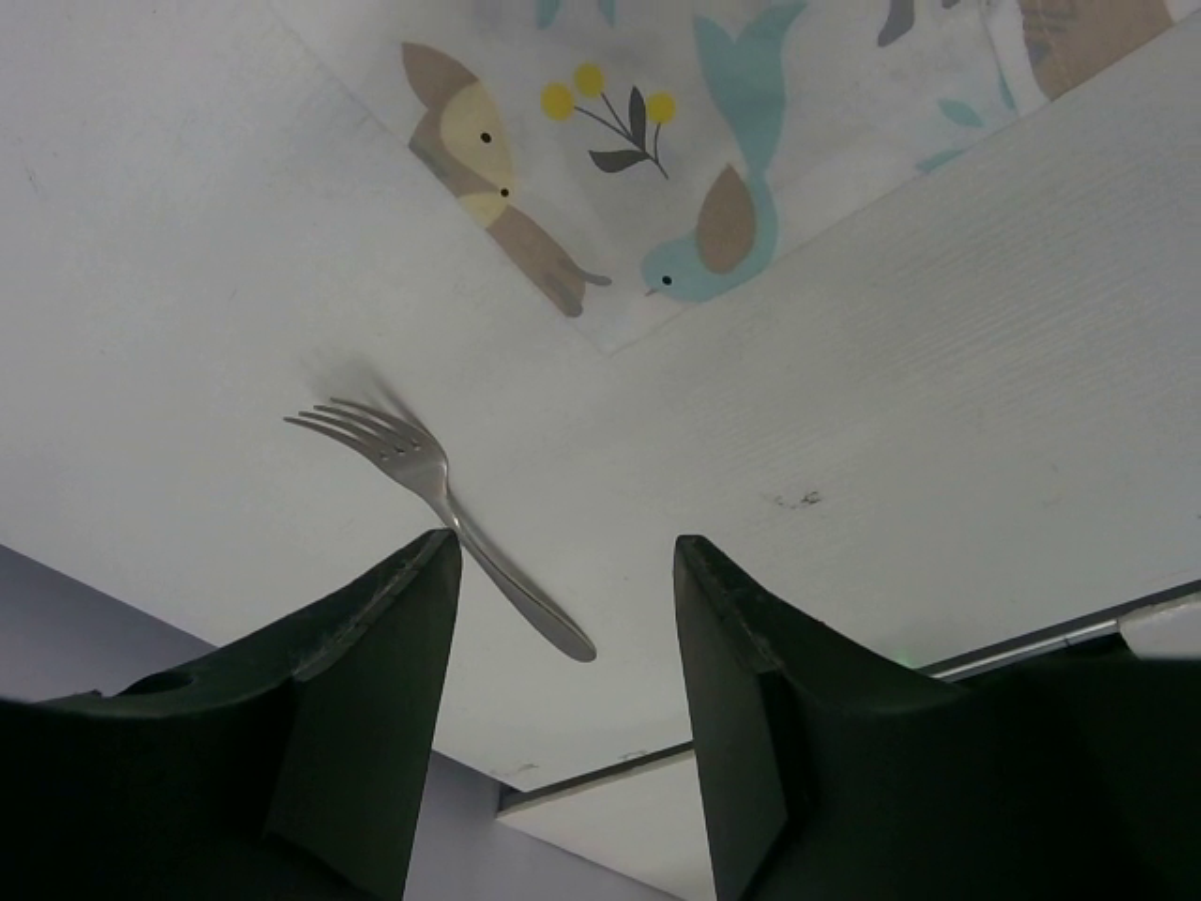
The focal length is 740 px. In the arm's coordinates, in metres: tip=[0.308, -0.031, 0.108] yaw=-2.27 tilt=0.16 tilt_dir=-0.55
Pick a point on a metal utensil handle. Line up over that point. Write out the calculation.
Metal utensil handle: at (532, 601)
Where the gripper would land: (583, 317)
Offset right in the picture ≈ -0.024 m
Offset up in the picture ≈ -0.143 m
Picture right, in the arm's axes = (cos(yaw), sin(yaw)) = (cos(-2.27), sin(-2.27)) = (-0.644, -0.765)
Picture up, in the arm's axes = (-sin(yaw), cos(yaw)) = (0.765, -0.644)
Move = offset right · picture right + offset up · picture up = -0.024 · (-0.644, -0.765) + (-0.143) · (0.765, -0.644) = (-0.094, 0.110) m
Goal = tip + move = (0.308, -0.031) + (-0.094, 0.110) = (0.214, 0.079) m
Length of the move = √((-0.094)² + 0.110²) = 0.145 m
Already lined up (within 0.02 m)? 0.145 ≥ 0.02, so no
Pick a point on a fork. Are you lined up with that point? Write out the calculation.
Fork: at (402, 449)
Where the gripper would land: (583, 317)
Offset right in the picture ≈ -0.065 m
Offset up in the picture ≈ -0.056 m
Picture right, in the arm's axes = (cos(yaw), sin(yaw)) = (cos(-2.27), sin(-2.27)) = (-0.644, -0.765)
Picture up, in the arm's axes = (-sin(yaw), cos(yaw)) = (0.765, -0.644)
Move = offset right · picture right + offset up · picture up = -0.065 · (-0.644, -0.765) + (-0.056) · (0.765, -0.644) = (-0.001, 0.086) m
Goal = tip + move = (0.308, -0.031) + (-0.001, 0.086) = (0.307, 0.055) m
Length of the move = √((-0.001)² + 0.086²) = 0.086 m
Lined up (within 0.02 m)? 0.086 ≥ 0.02, so no
